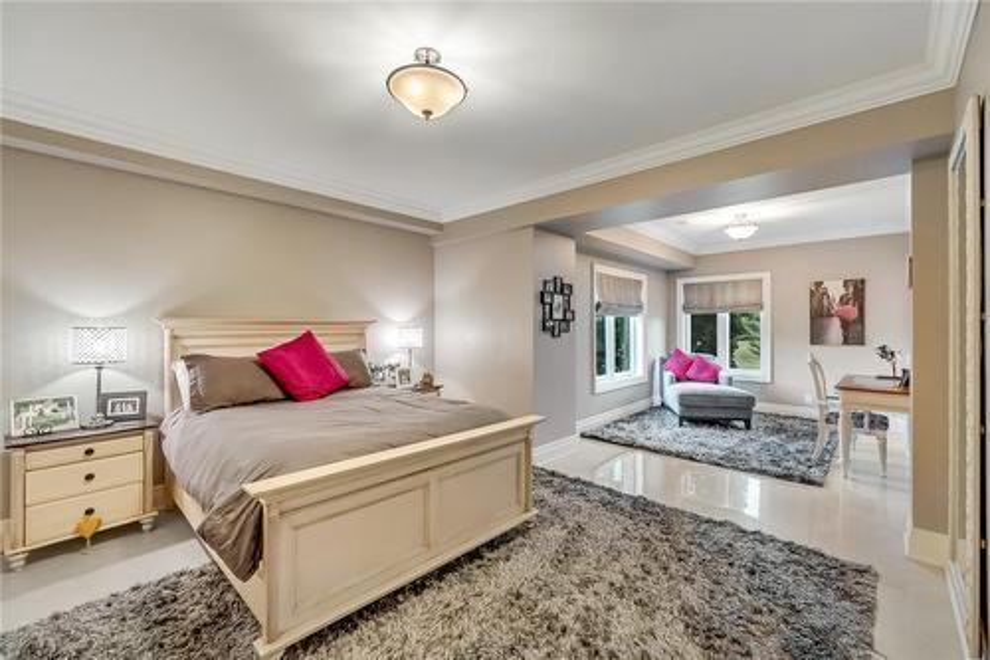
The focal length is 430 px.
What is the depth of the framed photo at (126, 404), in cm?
297.8
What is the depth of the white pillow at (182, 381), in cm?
305.9
